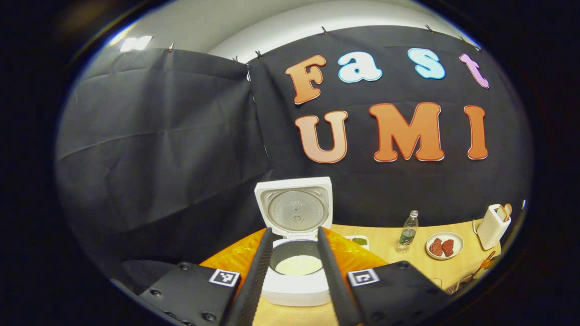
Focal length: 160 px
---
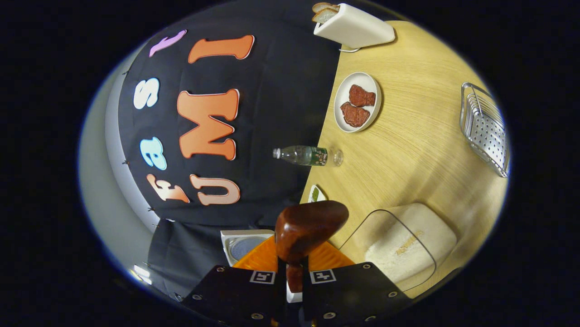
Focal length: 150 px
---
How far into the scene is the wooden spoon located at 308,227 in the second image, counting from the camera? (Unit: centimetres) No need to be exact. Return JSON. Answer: {"value_cm": 7}
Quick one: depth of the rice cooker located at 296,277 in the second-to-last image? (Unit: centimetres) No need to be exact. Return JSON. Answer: {"value_cm": 32}
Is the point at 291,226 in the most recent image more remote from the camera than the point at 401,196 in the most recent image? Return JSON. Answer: {"value": false}
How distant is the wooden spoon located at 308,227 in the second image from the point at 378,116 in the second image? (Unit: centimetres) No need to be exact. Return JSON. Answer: {"value_cm": 36}
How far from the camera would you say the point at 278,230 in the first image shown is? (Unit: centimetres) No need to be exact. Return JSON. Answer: {"value_cm": 54}
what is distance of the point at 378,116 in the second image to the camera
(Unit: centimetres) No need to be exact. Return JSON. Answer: {"value_cm": 30}
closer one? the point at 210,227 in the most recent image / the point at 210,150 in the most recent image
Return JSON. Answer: {"value": "point at 210,150 in the most recent image"}
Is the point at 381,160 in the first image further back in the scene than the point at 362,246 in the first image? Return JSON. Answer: {"value": true}
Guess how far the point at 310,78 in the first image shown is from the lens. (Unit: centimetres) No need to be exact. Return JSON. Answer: {"value_cm": 82}
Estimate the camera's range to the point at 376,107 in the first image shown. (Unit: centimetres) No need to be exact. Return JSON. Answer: {"value_cm": 63}
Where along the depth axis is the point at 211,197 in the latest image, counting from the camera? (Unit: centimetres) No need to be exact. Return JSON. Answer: {"value_cm": 77}
